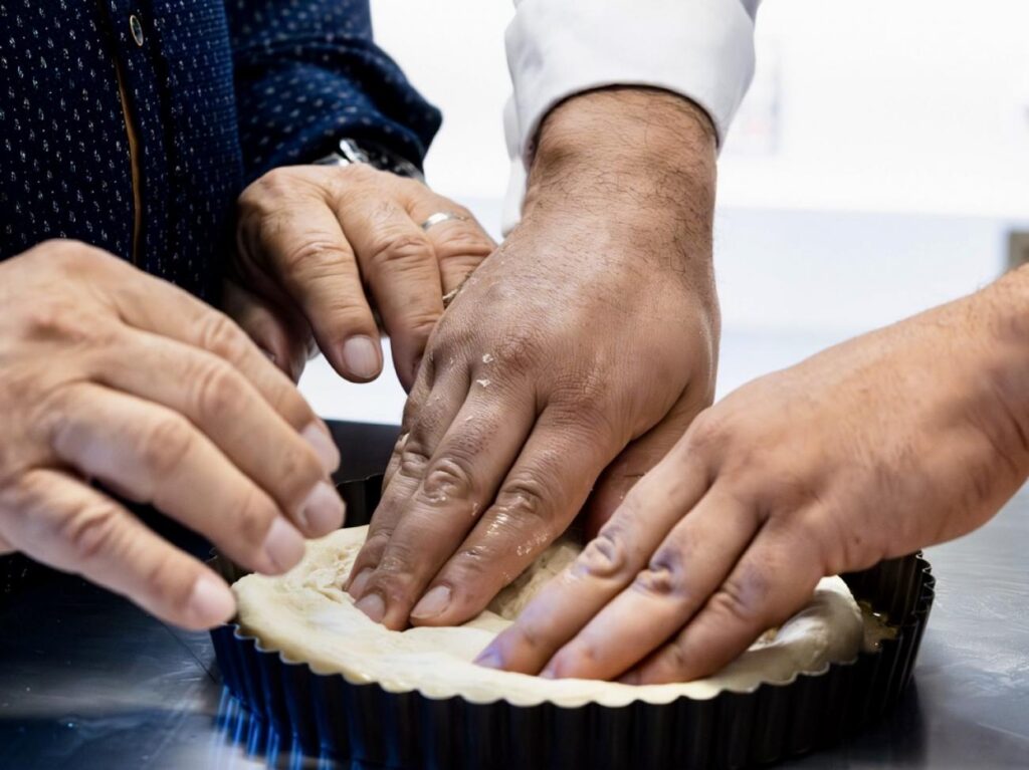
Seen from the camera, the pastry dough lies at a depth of 28 inches.
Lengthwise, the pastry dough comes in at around 9 inches.
